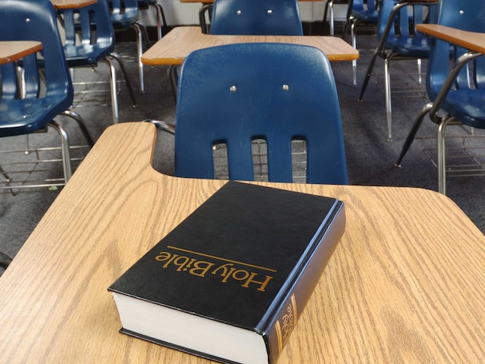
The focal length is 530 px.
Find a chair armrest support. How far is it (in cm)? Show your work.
Pixel: (450, 84)
Endpoints: (430, 118), (468, 51)
Span in pixels = sqrt((468 - 430)^2 + (118 - 51)^2) = 77 px
Physical span: about 21.0 cm
Depth = focal length * physical span / span in pixels = 530 * 21.0 / 77 = 144.5 cm
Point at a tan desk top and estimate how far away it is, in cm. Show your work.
Pixel: (200, 41)
Endpoints: (143, 55), (351, 46)
Span in pixels = sqrt((351 - 143)^2 + (55 - 46)^2) = 208 px
Physical span: about 57.1 cm
Depth = focal length * physical span / span in pixels = 530 * 57.1 / 208 = 145.5 cm
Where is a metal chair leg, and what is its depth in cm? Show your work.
Pixel: (388, 96)
Endpoints: (387, 56), (389, 141)
Span in pixels = sqrt((389 - 387)^2 + (141 - 56)^2) = 85 px
Physical span: about 33.3 cm
Depth = focal length * physical span / span in pixels = 530 * 33.3 / 85 = 207.6 cm
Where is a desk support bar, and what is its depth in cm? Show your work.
Pixel: (435, 103)
Endpoints: (393, 166), (471, 52)
Span in pixels = sqrt((471 - 393)^2 + (166 - 52)^2) = 138 px
Physical span: about 38.9 cm
Depth = focal length * physical span / span in pixels = 530 * 38.9 / 138 = 149.4 cm
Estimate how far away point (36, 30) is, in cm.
155.3
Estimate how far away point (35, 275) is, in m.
0.640
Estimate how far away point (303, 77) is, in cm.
96.3
